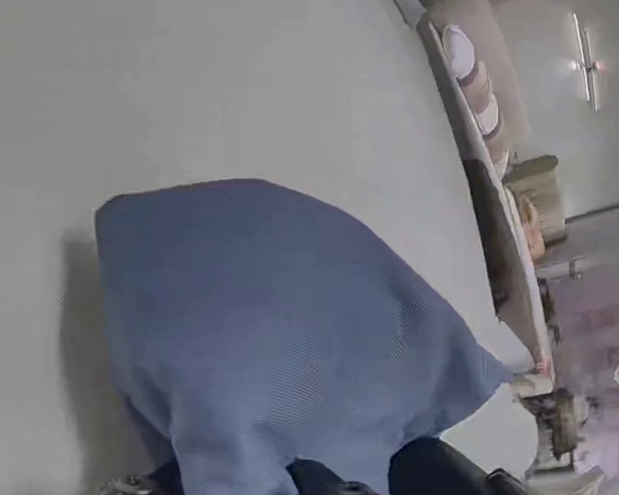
Pixel x=552, y=0 and pixel x=601, y=238: which is further from the camera?
=> Pixel x=601, y=238 is the farther one.
How far does the camera sit from pixel x=435, y=22?
=> Close to 8.7 ft.
For my depth test, please say which of pixel x=611, y=222 and pixel x=557, y=277 is the farther object.
=> Looks like pixel x=557, y=277.
What distance separates pixel x=512, y=25 from the camera?
=> 9.4 ft or so.
What depth would a depth sensor at the camera report for pixel x=250, y=23?
=> Estimated at 0.8 ft.
How far would I have to move to get from pixel x=557, y=277 to pixel x=435, y=22 in a straight line?
=> Just about 18.4 ft.
